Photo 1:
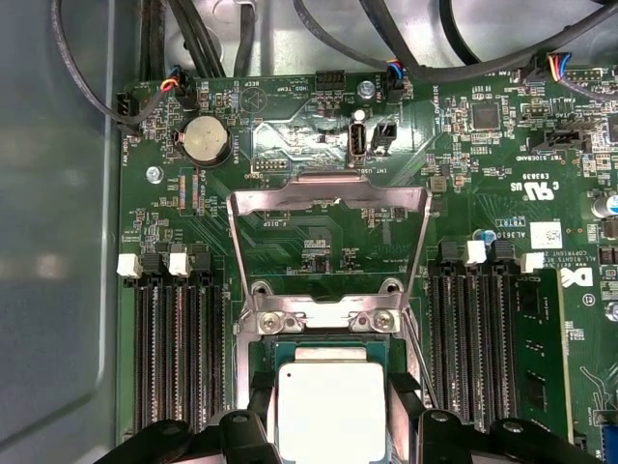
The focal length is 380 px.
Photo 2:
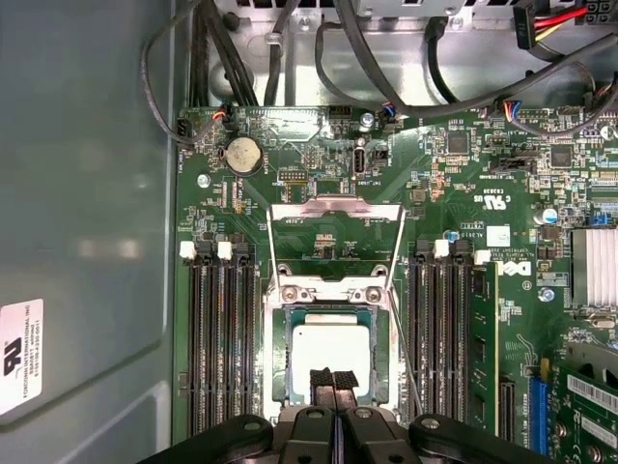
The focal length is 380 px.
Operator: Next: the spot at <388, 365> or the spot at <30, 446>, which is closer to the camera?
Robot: spot at <30, 446>
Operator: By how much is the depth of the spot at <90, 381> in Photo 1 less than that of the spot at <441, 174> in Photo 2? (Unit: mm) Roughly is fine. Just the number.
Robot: 70
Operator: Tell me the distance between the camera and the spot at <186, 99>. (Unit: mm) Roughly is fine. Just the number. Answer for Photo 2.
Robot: 237
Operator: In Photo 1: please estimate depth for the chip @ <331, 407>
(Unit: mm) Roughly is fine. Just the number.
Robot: 148
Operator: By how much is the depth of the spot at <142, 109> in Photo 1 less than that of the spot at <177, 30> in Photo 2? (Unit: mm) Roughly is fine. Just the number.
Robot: 47
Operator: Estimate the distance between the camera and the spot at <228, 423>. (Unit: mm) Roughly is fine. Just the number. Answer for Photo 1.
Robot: 102
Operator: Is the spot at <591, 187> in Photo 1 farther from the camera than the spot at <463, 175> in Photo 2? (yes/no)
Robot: No
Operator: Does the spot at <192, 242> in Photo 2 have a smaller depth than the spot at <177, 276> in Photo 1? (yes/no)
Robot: No
